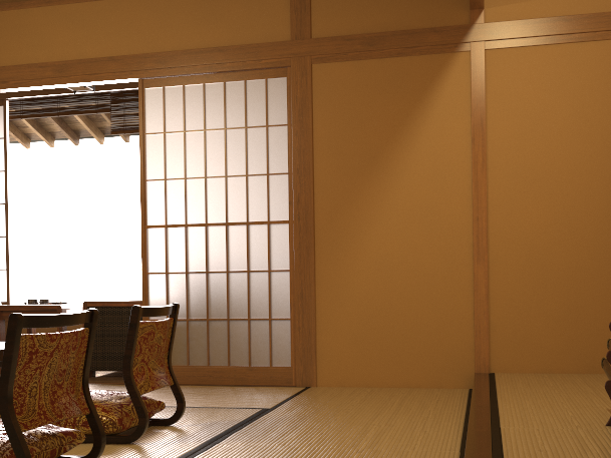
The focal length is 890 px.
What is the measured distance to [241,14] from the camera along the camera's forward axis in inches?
218

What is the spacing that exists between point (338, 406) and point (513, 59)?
7.31 feet

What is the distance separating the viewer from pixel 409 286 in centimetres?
524

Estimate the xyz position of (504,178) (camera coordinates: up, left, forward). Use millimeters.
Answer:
(279, -1122, 5169)

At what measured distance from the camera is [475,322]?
5.14 m

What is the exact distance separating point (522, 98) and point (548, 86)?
0.15m

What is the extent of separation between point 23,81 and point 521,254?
3.32 m

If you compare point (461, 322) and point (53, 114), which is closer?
point (461, 322)

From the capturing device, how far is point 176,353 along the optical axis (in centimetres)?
790

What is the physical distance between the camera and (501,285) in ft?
16.9

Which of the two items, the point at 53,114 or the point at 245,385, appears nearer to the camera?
the point at 245,385

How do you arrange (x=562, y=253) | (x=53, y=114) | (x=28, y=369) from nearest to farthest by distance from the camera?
(x=28, y=369) < (x=562, y=253) < (x=53, y=114)

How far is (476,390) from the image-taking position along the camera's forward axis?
4.30m

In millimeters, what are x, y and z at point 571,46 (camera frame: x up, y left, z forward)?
(1007, -1471, 5145)

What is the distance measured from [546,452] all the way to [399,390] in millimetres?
2395

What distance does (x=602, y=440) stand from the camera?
292 centimetres

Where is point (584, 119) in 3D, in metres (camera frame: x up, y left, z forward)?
(0.60, -1.54, 5.11)

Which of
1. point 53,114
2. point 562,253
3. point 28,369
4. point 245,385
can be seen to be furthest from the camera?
point 53,114

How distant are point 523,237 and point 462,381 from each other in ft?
2.93

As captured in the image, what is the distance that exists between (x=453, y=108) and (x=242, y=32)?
4.49 ft

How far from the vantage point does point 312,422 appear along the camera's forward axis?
12.8 ft

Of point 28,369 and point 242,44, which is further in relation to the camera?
point 242,44

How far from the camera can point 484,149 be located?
5193 mm
